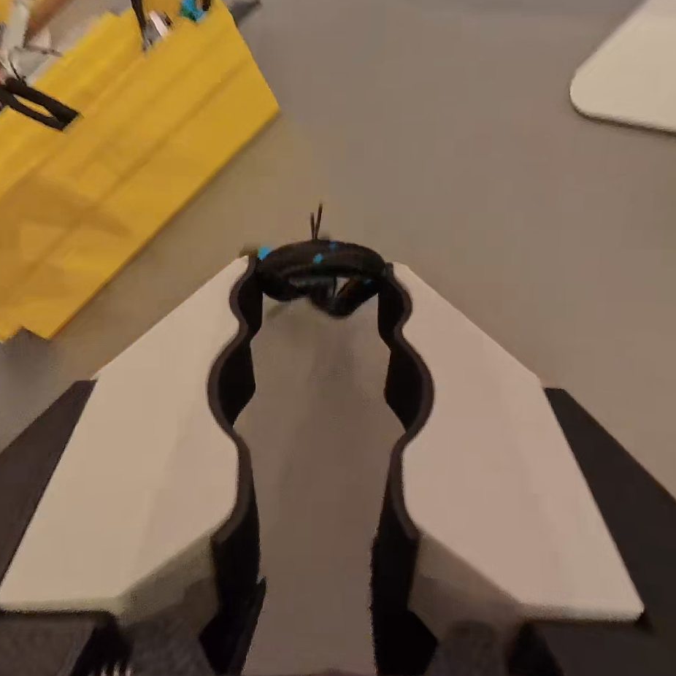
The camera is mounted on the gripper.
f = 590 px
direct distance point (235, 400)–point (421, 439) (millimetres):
38
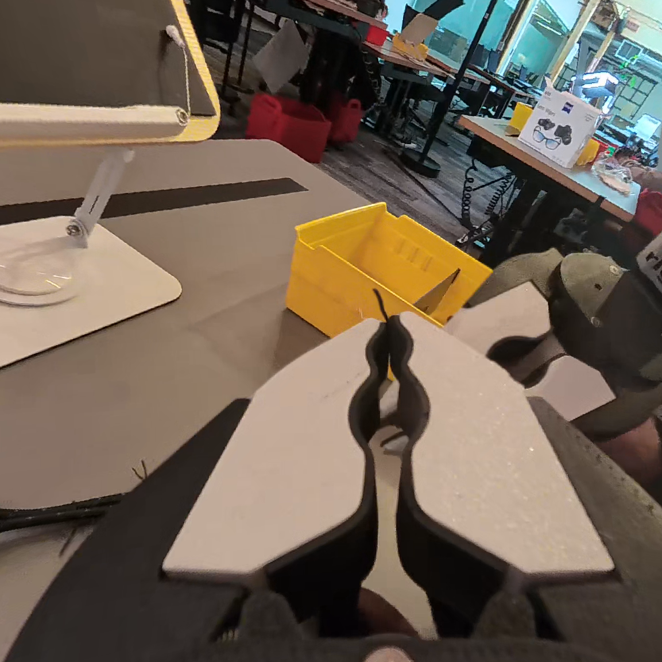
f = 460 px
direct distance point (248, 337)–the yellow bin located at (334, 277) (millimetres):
112
